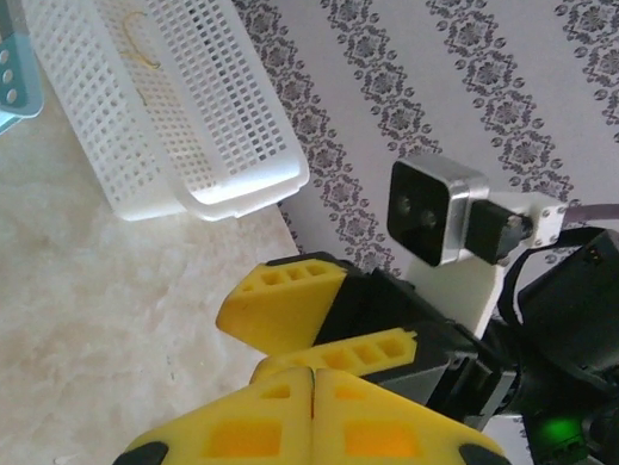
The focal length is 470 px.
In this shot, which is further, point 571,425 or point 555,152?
point 555,152

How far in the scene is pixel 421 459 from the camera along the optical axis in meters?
0.062

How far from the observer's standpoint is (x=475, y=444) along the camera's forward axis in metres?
0.065

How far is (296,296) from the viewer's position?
0.217 meters

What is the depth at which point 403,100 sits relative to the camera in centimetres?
68.1

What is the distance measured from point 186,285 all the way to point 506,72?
19.56 inches

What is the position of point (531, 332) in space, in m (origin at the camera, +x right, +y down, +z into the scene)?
(0.113, 0.051, 0.239)

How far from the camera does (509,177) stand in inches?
25.52

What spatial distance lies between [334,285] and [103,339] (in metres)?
0.228

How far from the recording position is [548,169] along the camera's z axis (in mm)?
629

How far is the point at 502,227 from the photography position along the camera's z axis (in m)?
0.182

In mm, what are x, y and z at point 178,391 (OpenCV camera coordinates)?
(-114, 138, 407)

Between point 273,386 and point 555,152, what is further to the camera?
point 555,152

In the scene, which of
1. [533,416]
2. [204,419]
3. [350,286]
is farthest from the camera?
[533,416]

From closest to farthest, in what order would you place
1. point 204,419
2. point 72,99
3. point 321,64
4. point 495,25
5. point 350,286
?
point 204,419, point 350,286, point 72,99, point 495,25, point 321,64

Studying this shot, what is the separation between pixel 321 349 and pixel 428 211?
7.5 centimetres

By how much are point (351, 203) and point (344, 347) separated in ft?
1.890

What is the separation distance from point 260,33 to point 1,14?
0.492m

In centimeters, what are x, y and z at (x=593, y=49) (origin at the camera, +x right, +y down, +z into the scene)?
(35.8, -23.1, 58.2)

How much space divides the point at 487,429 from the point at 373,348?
0.628m

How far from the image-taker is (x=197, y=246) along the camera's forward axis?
50.5 cm

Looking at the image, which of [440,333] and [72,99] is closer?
[440,333]

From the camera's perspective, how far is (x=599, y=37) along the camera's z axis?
57.7 centimetres
